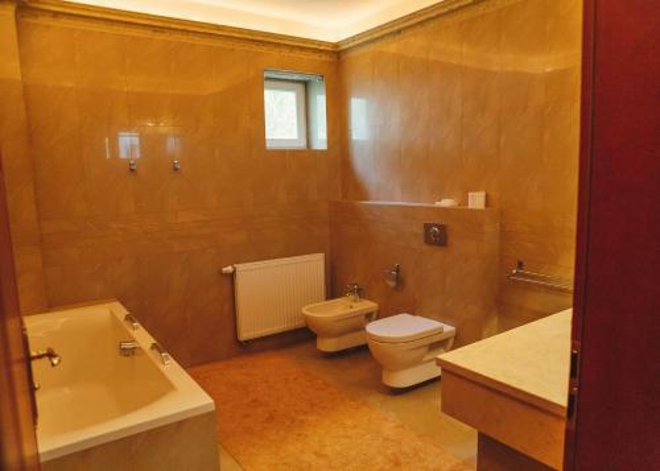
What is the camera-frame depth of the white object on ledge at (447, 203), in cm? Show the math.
Opposite edges: (434, 203), (458, 203)
True span parallel to the image plane ~ 15.9 cm
Span in pixels = 458 - 434 = 24 px
Focal length ~ 500 px
Distance = focal length * true span / span in pixels = 500 * 15.9 / 24 = 331.2 cm
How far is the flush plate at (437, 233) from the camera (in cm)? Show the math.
Opposite edges: (423, 234), (447, 234)
True span parallel to the image plane ~ 16.4 cm
Span in pixels = 447 - 423 = 24 px
Distance = focal length * true span / span in pixels = 500 * 16.4 / 24 = 341.7 cm
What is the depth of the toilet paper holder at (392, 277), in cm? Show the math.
Opposite edges: (395, 263), (395, 288)
True span parallel to the image plane ~ 17.9 cm
Span in pixels = 288 - 263 = 25 px
Distance = focal length * true span / span in pixels = 500 * 17.9 / 25 = 358.0 cm
